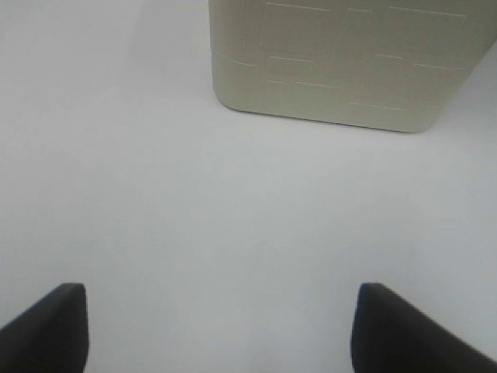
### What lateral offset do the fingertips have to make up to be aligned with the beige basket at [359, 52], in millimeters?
104 to the right

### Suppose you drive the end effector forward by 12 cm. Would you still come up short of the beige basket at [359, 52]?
Yes

